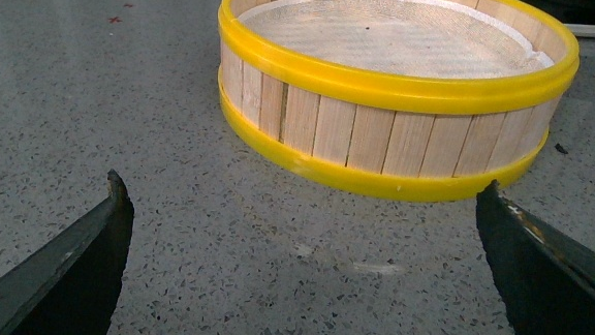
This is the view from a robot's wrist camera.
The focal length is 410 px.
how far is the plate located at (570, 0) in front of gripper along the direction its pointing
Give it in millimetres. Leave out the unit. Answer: 319
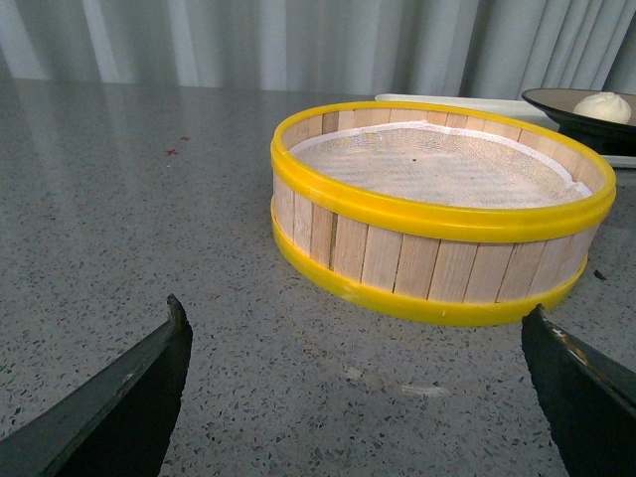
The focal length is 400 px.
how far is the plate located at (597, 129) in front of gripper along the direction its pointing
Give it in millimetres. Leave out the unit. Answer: 322
